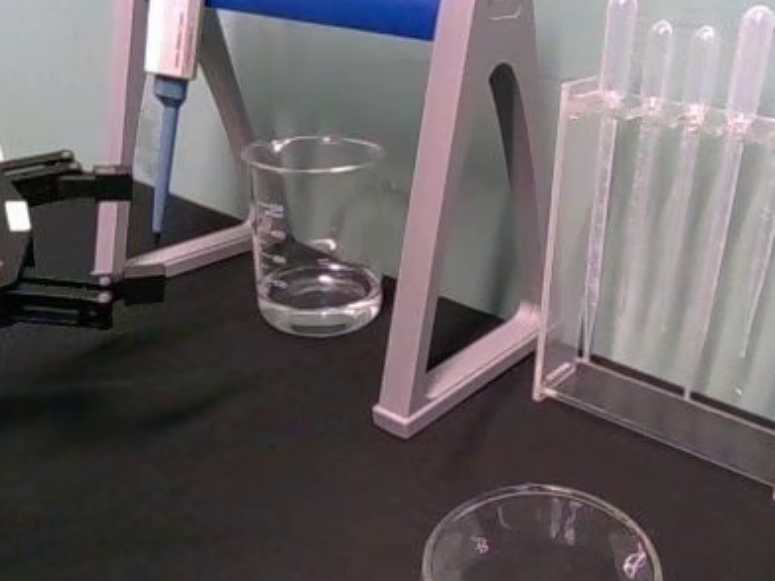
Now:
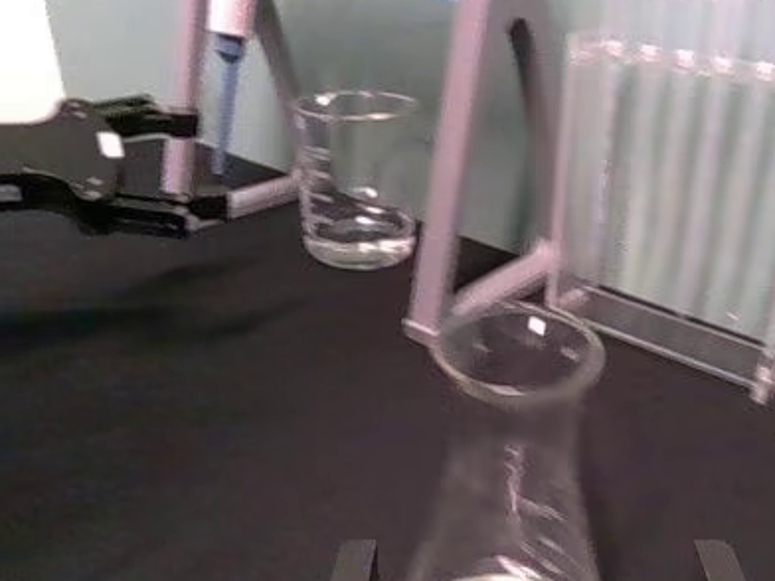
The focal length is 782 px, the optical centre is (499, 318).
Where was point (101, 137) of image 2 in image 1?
[7, 206]
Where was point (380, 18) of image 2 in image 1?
[342, 55]
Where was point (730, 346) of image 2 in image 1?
[742, 432]
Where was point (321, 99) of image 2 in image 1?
[275, 146]
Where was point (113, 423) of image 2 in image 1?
[18, 554]
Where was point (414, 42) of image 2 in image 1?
[379, 82]
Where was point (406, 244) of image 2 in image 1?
[372, 304]
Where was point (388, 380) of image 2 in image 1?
[354, 484]
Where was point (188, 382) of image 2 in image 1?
[115, 492]
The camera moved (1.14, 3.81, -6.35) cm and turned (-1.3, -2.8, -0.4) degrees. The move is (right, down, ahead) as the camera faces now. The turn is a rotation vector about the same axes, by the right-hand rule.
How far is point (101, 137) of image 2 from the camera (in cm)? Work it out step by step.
In image 1: (7, 206)
Lens distortion: small
Corrected for the turn = (7, 206) rotated by (1.3, 2.8, 0.4) degrees = (58, 188)
Shift in y = 188 - 137 = 51 px
Pixels from centre = 188 - 318 = -130 px
Depth = (focal length * move down - pixels from centre * move ahead) / shift = (782 * 3.81 - (-130) * (-6.35)) / 51 = (2979.42 - 825.5) / 51 = 2153.92 / 51 = 42.2 cm
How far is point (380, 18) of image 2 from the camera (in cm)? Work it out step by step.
In image 1: (342, 55)
Lens distortion: small
Corrected for the turn = (342, 55) rotated by (1.3, 2.8, 0.4) degrees = (382, 36)
Shift in y = 36 - 18 = 18 px
Pixels from centre = 36 - 318 = -282 px
Depth = (focal length * move down - pixels from centre * move ahead) / shift = (782 * 3.81 - (-282) * (-6.35)) / 18 = (2979.42 - 1790.7) / 18 = 1188.72 / 18 = 66.0 cm
